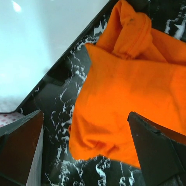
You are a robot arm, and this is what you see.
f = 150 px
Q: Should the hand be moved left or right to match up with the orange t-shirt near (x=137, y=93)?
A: right
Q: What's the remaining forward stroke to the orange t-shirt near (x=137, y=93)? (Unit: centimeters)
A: 3.8 cm
